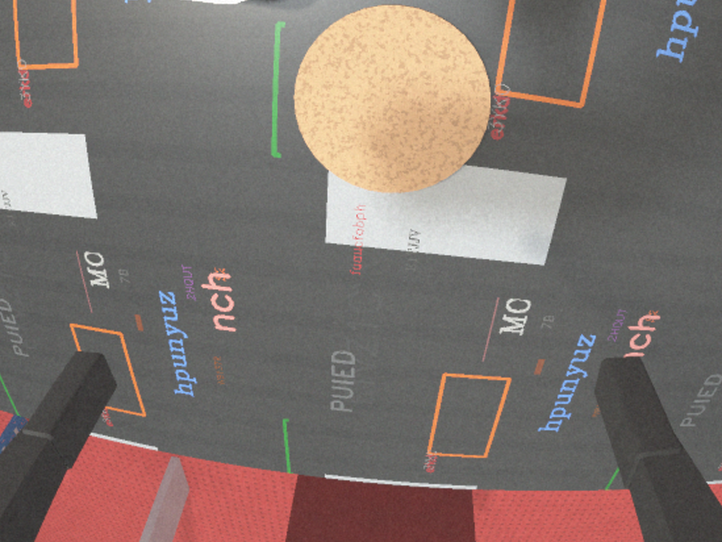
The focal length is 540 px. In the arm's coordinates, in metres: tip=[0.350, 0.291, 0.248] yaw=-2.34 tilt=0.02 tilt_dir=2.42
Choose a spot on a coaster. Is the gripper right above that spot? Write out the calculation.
Coaster: pixel (392, 99)
Going straight down, the gripper lands at: (394, 92)
Error right in the picture ≈ -0.001 m
Error up in the picture ≈ -0.004 m
Picture right, in the arm's axes = (cos(yaw), sin(yaw)) = (cos(-2.34), sin(-2.34)) = (-0.696, -0.718)
Picture up, in the arm's axes = (-sin(yaw), cos(yaw)) = (0.718, -0.696)
Move = error right × picture right + error up × picture up = -0.001 × (-0.696, -0.718) + (-0.004) × (0.718, -0.696) = (-0.002, 0.004) m
Goal = tip + move = (0.350, 0.291) + (-0.002, 0.004) = (0.348, 0.295) m
Distance to move = √((-0.002)² + 0.004²) = 0.004 m
Lined up (within 0.02 m)? 0.004 < 0.02, so yes
